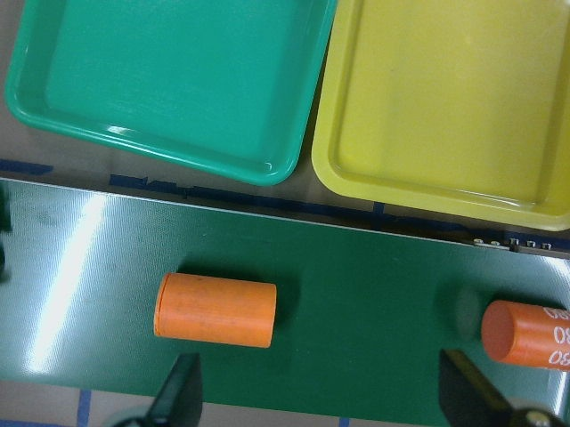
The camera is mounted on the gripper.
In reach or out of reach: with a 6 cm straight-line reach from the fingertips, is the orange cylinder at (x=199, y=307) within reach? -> no
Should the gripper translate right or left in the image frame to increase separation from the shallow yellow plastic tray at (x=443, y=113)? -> left
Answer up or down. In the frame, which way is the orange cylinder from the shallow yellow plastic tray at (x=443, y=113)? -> down
